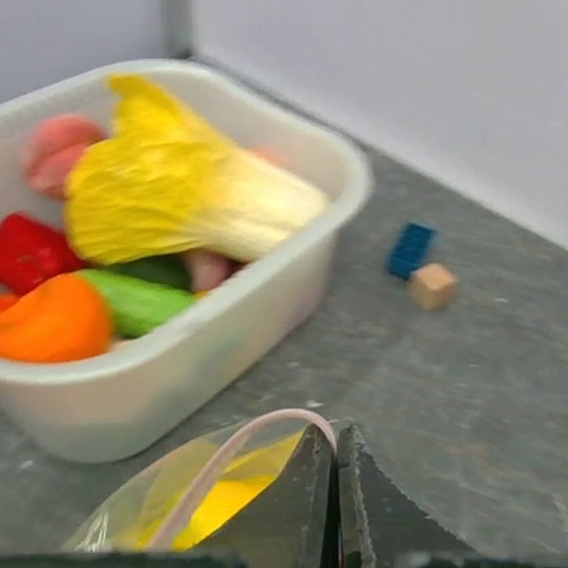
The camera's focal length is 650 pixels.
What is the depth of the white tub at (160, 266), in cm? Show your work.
Actual span ≈ 28.8 cm
Opposite edges: (0, 106), (254, 360)
Span in pixels = √((254 − 0)² + (360 − 106)²) = 359 px
Distance = focal length × actual span / span in pixels = 650 × 28.8 / 359 = 52.1 cm
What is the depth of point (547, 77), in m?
0.656
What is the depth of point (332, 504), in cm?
10.0
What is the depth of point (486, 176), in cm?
76.0
